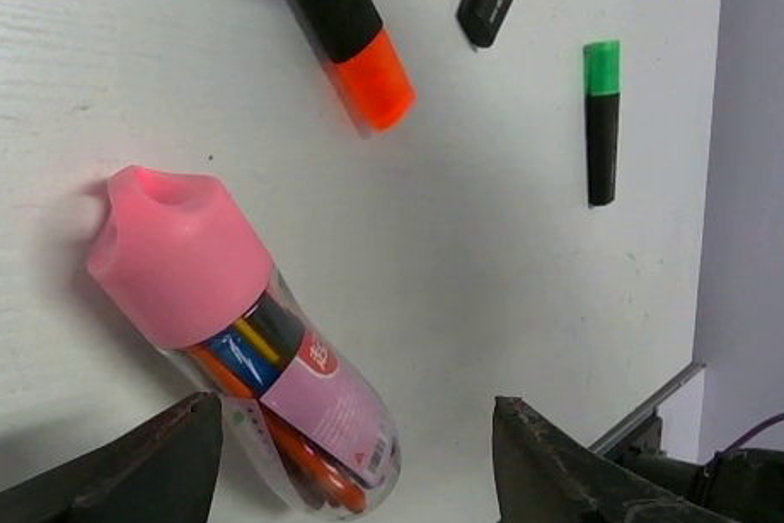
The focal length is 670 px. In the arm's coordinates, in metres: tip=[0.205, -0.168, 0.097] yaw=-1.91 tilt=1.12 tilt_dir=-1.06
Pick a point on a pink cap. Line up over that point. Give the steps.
Pink cap: at (179, 258)
Spot straight below the gripper: (131, 368)
Offset right in the image: about -0.009 m (as if seen from straight overhead; perspective puts the point's pixel right of the landing spot)
Offset up in the image: about 0.033 m
Image right, in the arm's axes = (cos(yaw), sin(yaw)) = (cos(-1.91), sin(-1.91)) = (-0.333, -0.943)
Image up, in the arm's axes = (-sin(yaw), cos(yaw)) = (0.943, -0.333)
Move = offset right * image right + offset up * image up = -0.009 * (-0.333, -0.943) + 0.033 * (0.943, -0.333) = (0.034, -0.003) m
Goal = tip + move = (0.205, -0.168) + (0.034, -0.003) = (0.239, -0.171) m
Length of the move = sqrt(0.034^2 + (-0.003)^2) = 0.034 m
Already lined up (within 0.02 m)? 0.034 >= 0.02, so no
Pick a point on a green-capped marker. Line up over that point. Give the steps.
Green-capped marker: at (604, 53)
Spot straight below the gripper: (131, 368)
Offset right in the image: about 0.327 m
Offset up in the image: about 0.156 m
Image right, in the arm's axes = (cos(yaw), sin(yaw)) = (cos(-1.91), sin(-1.91)) = (-0.333, -0.943)
Image up, in the arm's axes = (-sin(yaw), cos(yaw)) = (0.943, -0.333)
Move = offset right * image right + offset up * image up = 0.327 * (-0.333, -0.943) + 0.156 * (0.943, -0.333) = (0.038, -0.360) m
Goal = tip + move = (0.205, -0.168) + (0.038, -0.360) = (0.243, -0.528) m
Length of the move = sqrt(0.038^2 + (-0.360)^2) = 0.362 m
Already lined up (within 0.02 m)? 0.362 >= 0.02, so no
